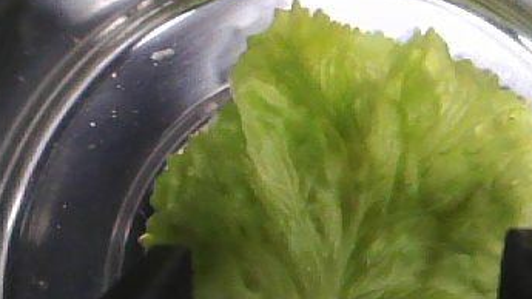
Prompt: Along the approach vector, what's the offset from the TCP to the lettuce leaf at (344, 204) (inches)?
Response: about 3.2 in

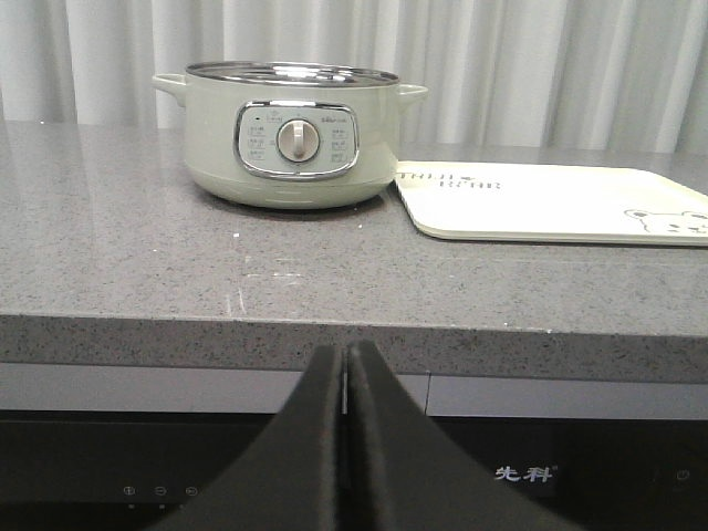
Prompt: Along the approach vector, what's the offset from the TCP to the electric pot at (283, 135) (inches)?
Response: about 16.0 in

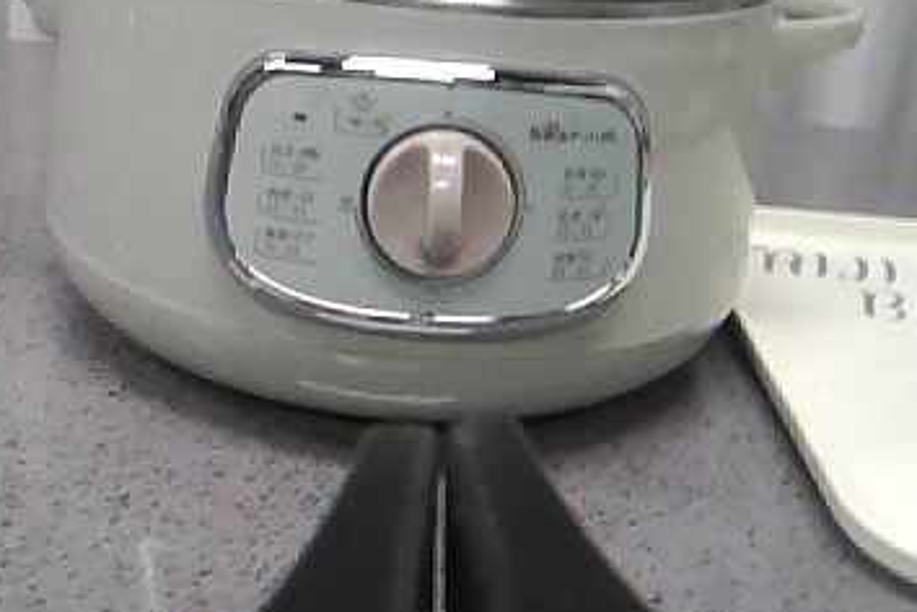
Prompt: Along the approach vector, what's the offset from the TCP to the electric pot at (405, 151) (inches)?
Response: about 8.0 in

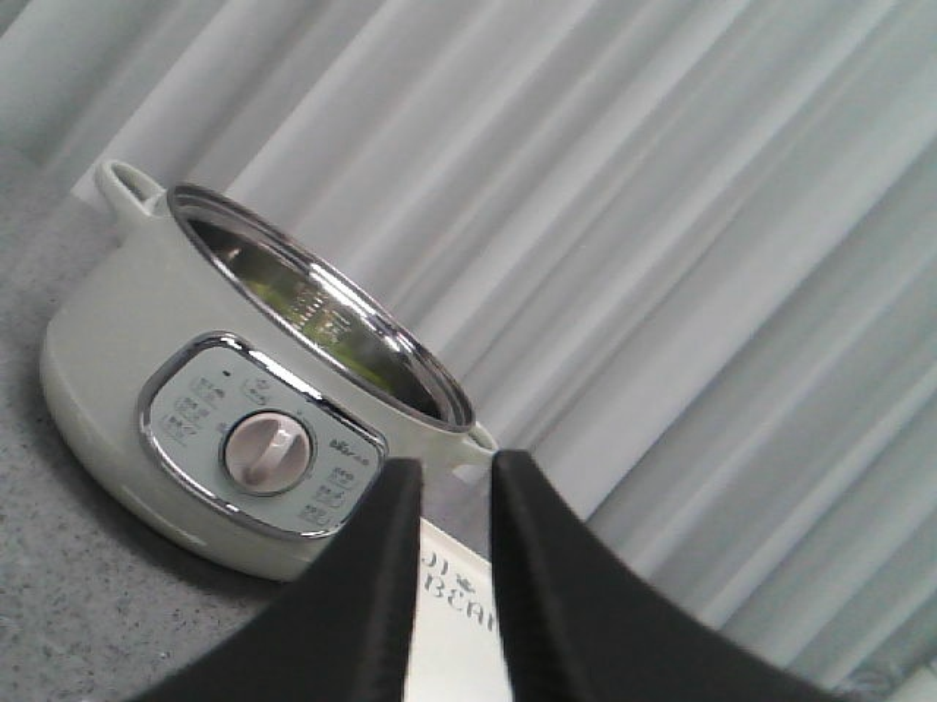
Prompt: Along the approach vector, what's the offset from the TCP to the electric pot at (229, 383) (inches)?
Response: about 8.1 in

